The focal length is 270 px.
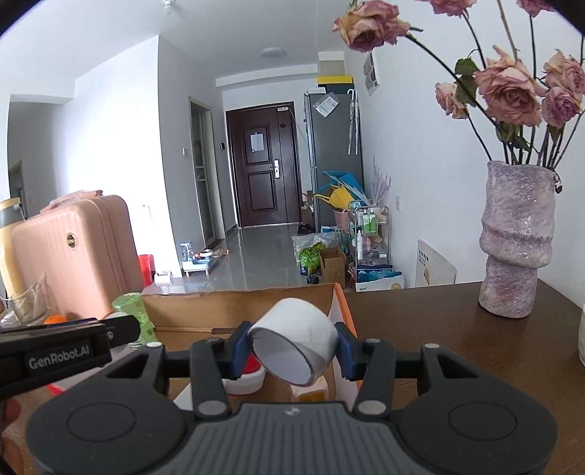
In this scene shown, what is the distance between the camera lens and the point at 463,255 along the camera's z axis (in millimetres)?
862

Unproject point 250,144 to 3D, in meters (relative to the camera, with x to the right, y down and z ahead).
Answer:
(-0.733, -2.021, 4.235)

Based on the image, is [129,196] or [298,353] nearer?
[298,353]

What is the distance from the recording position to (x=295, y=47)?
108.47 inches

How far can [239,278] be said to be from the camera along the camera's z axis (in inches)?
104.84

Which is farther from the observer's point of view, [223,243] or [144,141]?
[223,243]

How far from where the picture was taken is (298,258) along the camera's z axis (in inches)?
98.96

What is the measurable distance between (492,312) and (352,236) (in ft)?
5.836

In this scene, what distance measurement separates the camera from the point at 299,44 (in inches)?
104.75

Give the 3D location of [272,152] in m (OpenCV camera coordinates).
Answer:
(-0.355, -1.870, 4.274)

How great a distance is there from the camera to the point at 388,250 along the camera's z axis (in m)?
1.890

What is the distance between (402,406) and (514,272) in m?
0.272

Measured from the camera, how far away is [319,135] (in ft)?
8.544

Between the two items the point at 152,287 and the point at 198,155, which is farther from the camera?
the point at 198,155

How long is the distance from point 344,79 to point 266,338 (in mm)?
3156

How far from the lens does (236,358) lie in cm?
9.5

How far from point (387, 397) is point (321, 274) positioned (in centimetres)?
235.7
